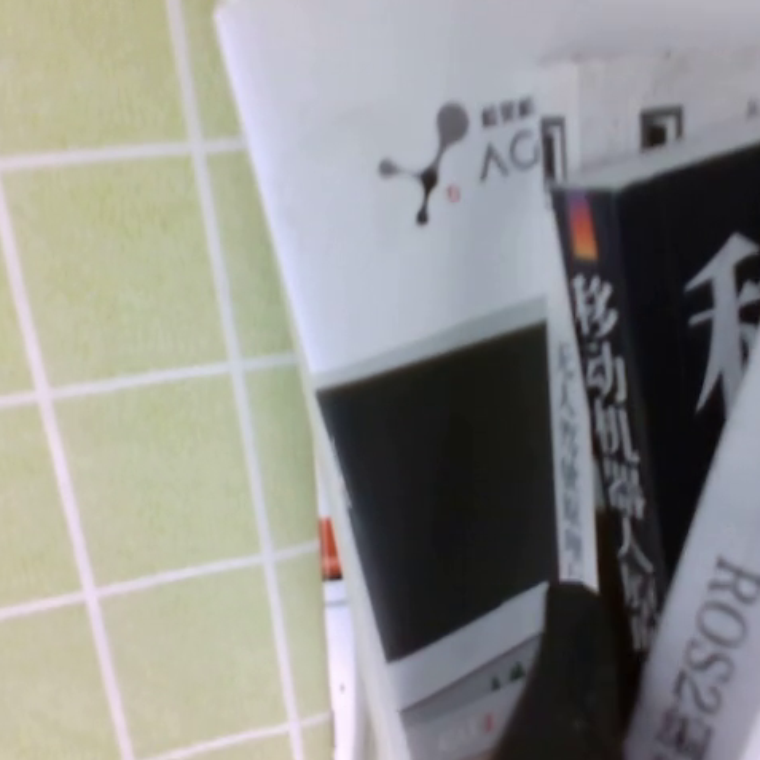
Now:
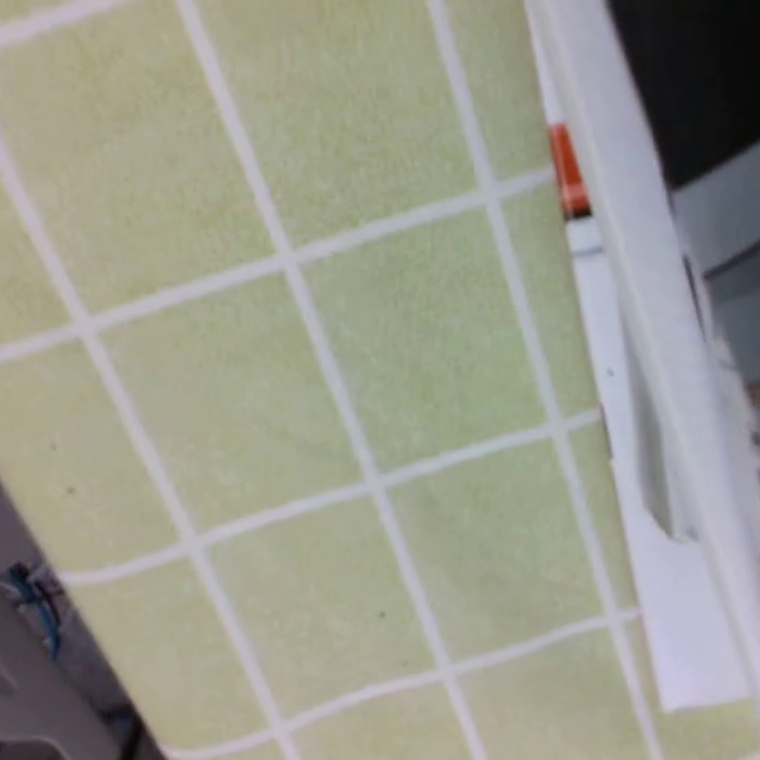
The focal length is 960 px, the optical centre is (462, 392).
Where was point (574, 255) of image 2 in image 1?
[326, 605]
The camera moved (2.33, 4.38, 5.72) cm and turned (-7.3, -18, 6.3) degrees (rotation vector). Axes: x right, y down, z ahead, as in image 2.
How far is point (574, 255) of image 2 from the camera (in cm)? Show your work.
In image 1: (326, 605)
Lens distortion: small
Without the rotation = (326, 605) rotated by (7.3, 18, -6.3) degrees = (647, 477)
Shift in y = 477 - 255 = 222 px
Pixels from centre = 477 - 392 = 85 px
Depth = (focal length * move down - pixels from centre * move ahead) / shift = (960 * 4.38 - 85 * 5.72) / 222 = (4204.8 - 486.2) / 222 = 3718.6 / 222 = 16.8 cm
